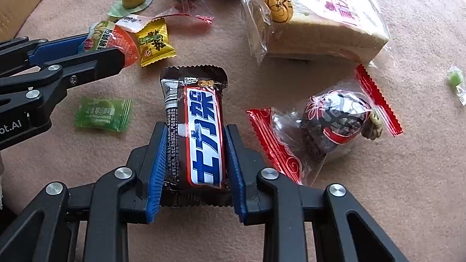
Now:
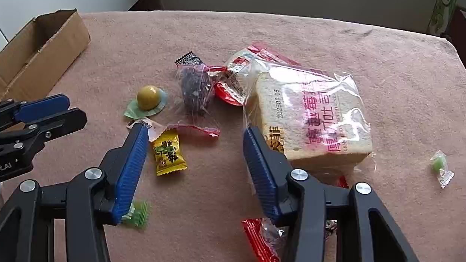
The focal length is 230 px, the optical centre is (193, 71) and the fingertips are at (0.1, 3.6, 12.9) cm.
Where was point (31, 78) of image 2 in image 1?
out of view
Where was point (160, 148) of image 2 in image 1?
[146, 38]
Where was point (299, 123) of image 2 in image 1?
out of view
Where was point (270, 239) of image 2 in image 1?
[285, 138]
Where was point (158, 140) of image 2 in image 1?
[144, 31]
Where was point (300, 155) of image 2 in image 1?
[311, 20]
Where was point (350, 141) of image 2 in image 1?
[365, 23]
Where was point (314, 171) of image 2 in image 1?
[326, 48]
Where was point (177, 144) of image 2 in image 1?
[165, 32]
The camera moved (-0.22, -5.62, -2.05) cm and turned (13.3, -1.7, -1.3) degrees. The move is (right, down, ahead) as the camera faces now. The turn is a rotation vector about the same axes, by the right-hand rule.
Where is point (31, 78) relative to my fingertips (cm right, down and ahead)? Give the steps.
Same point in image 1: out of view, so can't triangulate
Estimated depth ≈ 26.6 cm
Right of the camera ≈ -22.9 cm
Down from the camera ≈ 1.0 cm
From the fingertips = (right, down, depth) − fingertips = (-22.9, 1.0, 26.6) − (0.1, 3.6, 12.9) = (-23.0, -2.6, 13.7) cm
Would closing now pinch that exact spot? no
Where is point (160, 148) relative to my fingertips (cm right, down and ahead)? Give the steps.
Same point in image 1: (146, 38)
Lens distortion: too large to triangulate
Estimated depth ≈ 20.2 cm
Right of the camera ≈ -3.0 cm
Down from the camera ≈ 7.1 cm
From the fingertips = (right, down, depth) − fingertips = (-3.0, 7.1, 20.2) − (0.1, 3.6, 12.9) = (-3.1, 3.5, 7.3) cm
Would closing now pinch that exact spot? no
